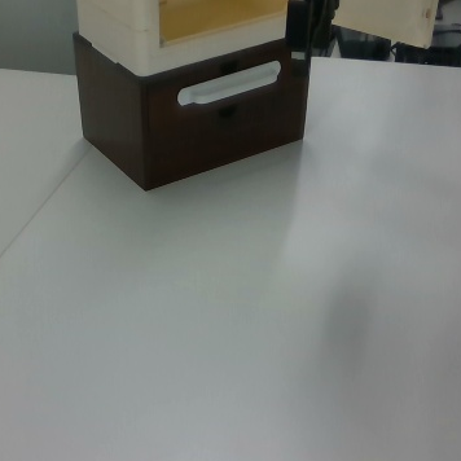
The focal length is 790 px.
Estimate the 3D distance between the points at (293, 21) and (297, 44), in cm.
2.8
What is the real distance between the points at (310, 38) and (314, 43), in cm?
10.7
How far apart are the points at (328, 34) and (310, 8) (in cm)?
13.2
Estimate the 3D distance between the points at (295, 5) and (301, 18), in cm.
2.0
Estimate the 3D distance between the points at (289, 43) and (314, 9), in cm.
5.2
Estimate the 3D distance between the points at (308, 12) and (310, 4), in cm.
0.9
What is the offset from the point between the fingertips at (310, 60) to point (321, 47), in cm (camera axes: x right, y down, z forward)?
2.2, -2.5, 2.8
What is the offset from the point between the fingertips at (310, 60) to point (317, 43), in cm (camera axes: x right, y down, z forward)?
1.7, -3.0, 2.7
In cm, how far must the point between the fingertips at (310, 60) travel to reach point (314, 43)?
4.4
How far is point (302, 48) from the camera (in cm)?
96.3
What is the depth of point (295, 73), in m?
1.01
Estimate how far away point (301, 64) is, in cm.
99.4
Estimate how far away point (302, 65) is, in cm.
99.5
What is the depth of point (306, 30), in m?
0.95
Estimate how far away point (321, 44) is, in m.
1.07
